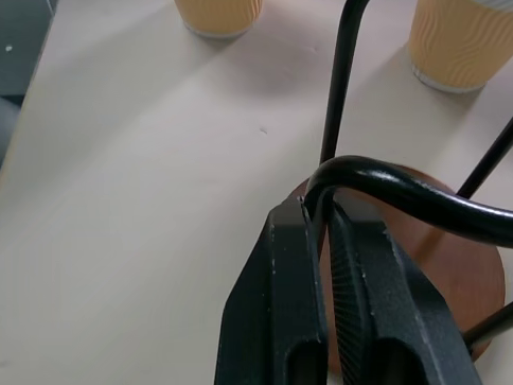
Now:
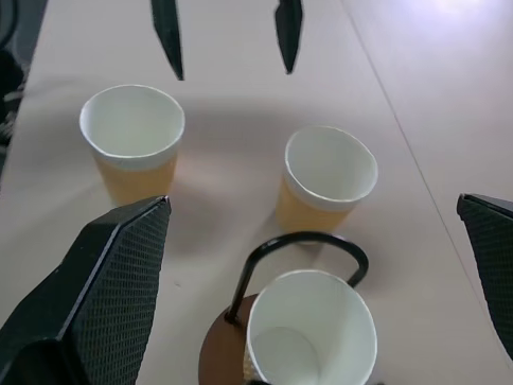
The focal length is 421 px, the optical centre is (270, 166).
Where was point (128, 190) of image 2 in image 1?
out of view
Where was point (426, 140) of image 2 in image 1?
out of view
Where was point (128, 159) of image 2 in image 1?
out of view
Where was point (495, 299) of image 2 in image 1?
on the gripper
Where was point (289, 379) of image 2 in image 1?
hidden
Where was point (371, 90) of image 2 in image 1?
out of view
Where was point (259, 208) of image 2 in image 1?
[382, 43]
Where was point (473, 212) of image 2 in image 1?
on the gripper
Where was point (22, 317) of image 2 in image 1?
on the gripper
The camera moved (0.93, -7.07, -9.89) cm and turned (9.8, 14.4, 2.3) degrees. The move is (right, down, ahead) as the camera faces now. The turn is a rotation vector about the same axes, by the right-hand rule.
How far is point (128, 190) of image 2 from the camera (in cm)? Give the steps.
Same point in image 1: out of view, so can't triangulate
Depth ≈ 33.0 cm
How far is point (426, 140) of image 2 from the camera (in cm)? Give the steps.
Same point in image 1: out of view, so can't triangulate
Depth ≈ 48.8 cm
